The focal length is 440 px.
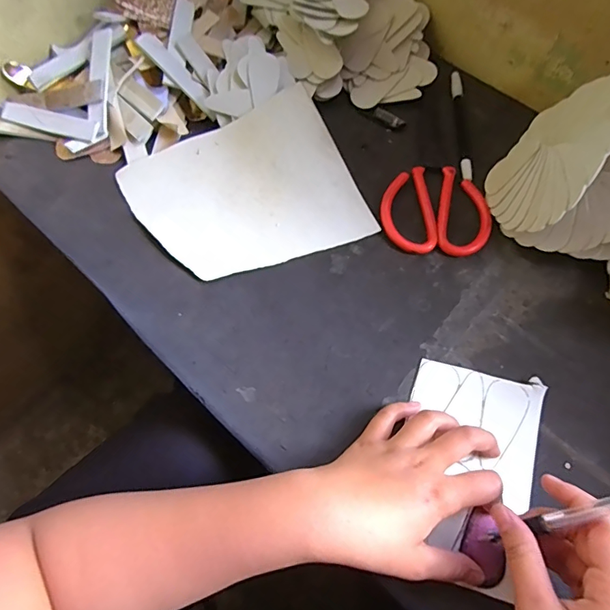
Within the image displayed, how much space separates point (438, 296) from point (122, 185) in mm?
309

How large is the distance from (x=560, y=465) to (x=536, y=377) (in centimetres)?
6.6

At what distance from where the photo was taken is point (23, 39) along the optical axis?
0.43 m

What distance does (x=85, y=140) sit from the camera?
42.9cm

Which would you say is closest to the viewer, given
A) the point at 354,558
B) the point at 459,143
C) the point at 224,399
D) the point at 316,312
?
the point at 354,558

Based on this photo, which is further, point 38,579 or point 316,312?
point 316,312

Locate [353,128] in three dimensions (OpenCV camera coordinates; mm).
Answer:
(51, -186, 461)

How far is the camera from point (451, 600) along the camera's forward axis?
29.2 cm

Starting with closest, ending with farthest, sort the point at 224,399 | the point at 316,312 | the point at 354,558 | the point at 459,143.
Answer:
the point at 354,558 < the point at 224,399 < the point at 316,312 < the point at 459,143

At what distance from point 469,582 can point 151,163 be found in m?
0.43

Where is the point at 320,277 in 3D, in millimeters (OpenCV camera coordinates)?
(14, -24, 382)

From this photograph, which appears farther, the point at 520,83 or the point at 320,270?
the point at 520,83

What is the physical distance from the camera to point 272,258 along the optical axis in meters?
0.39

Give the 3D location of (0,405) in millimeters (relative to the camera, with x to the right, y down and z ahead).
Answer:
(-508, 168, 732)

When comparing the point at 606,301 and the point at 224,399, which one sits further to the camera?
the point at 606,301

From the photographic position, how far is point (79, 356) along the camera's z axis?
811 mm

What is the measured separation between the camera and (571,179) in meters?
0.33

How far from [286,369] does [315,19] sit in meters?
0.34

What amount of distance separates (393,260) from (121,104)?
30.8 cm

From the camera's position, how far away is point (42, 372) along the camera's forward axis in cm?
75.4

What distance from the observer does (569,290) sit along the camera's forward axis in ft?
1.27

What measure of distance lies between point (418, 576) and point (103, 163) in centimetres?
43.7

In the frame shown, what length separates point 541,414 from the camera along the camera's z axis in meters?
0.34
